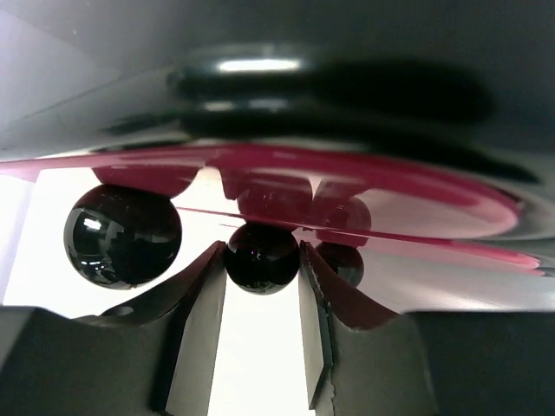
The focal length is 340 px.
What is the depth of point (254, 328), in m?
0.250
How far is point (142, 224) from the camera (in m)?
0.089
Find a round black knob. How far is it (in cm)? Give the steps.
Position in the image: (122, 233)
Edge pixels: (65, 226), (177, 250)
Apparent span = sqrt((177 - 65)^2 + (250 - 226)^2) = 115 px
Physical span: about 3.0 cm
Depth = focal length * physical span / apparent span = 340 * 3.0 / 115 = 8.9 cm
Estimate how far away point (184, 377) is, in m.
0.080
